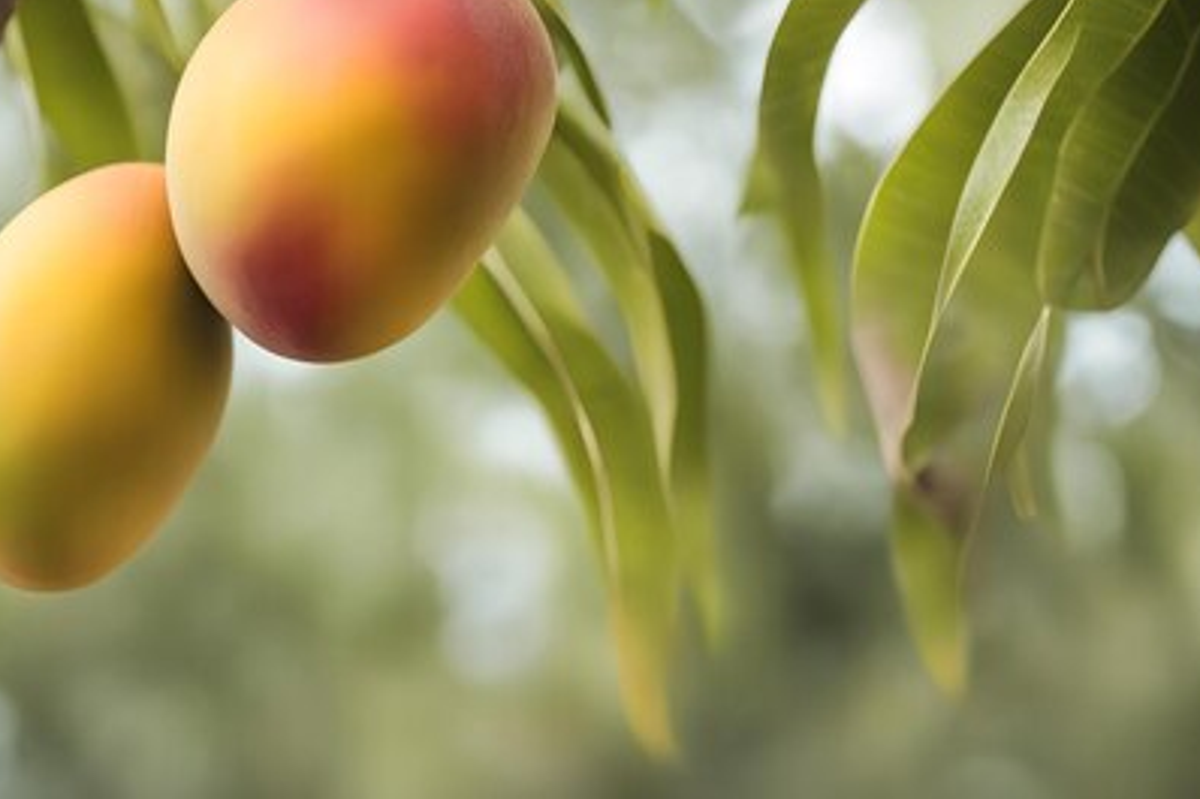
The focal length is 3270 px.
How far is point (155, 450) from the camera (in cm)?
73.9
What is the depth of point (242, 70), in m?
0.689
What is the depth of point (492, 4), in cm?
69.1
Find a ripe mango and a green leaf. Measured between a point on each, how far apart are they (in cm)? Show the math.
Ripe mango: pixel (70, 384), depth ~ 73.4 cm
Green leaf: pixel (619, 480), depth ~ 86.5 cm
Difference across the image ~ 13.5 cm
Depth difference = 86.5 - 73.4 = 13.1 cm
Distance = sqrt(difference across the image**2 + depth difference**2) = sqrt(13.5**2 + 13.1**2) = 18.8 cm
